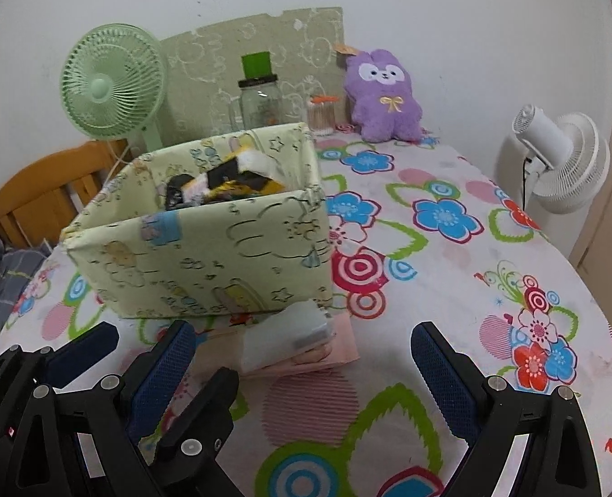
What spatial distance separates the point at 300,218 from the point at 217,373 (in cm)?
8.8

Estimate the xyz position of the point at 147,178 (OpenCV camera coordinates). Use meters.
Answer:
(-0.174, -0.077, 0.263)

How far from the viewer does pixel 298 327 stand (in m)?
0.159

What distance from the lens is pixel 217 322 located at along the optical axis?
0.660ft

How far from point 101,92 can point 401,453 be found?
54.5 cm

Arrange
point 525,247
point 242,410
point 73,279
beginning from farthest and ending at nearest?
point 73,279 → point 525,247 → point 242,410

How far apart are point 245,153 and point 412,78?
21.20 inches

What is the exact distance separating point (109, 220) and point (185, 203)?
0.086 m

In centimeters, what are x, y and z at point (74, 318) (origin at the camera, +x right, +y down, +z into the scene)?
(-24.4, 7.4, 21.1)

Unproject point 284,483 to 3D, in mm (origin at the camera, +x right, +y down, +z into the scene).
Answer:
(-11, 125, 109)

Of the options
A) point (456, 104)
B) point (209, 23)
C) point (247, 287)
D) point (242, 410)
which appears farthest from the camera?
point (456, 104)

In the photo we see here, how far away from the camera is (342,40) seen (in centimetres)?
46.4

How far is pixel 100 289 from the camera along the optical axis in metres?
0.174

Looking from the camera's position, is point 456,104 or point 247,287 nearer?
point 247,287

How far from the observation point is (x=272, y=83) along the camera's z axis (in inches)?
16.19

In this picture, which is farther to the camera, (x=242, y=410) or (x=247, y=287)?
(x=247, y=287)

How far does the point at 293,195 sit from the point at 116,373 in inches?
7.47

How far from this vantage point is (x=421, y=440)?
0.118m

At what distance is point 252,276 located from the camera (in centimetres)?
17.3

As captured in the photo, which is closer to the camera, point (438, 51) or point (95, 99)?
point (95, 99)

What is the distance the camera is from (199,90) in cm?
51.6

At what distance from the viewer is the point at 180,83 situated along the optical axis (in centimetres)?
49.9

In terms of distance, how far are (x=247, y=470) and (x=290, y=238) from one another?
0.450ft
